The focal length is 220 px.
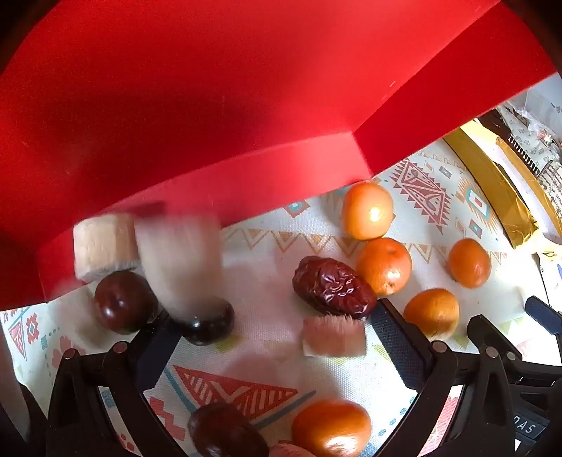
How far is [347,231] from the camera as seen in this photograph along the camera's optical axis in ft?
0.449

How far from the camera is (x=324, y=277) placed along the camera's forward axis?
0.099m

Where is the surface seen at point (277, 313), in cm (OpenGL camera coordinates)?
(-0.2, -4.2, -11.4)

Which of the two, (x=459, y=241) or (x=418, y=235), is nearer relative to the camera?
(x=459, y=241)

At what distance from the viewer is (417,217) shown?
0.157 metres

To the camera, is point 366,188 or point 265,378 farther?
point 366,188

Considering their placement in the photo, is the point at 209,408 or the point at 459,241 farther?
the point at 459,241

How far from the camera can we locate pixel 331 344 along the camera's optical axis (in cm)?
8.0

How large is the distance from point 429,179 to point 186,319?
0.253 metres

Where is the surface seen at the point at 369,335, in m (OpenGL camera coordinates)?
(0.050, -0.055, -0.104)

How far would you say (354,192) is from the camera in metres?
0.131

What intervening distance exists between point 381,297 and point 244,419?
9.6 centimetres

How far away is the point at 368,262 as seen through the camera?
0.105m

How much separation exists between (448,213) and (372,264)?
5.23 inches

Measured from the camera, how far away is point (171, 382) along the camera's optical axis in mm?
87

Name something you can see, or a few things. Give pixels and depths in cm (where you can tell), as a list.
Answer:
- pale pink chunk (334, 339): 8.0 cm
- wrinkled red date (334, 287): 9.7 cm
- big red box (211, 105)

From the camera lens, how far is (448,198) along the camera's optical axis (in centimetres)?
17.4

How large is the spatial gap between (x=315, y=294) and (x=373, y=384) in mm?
62
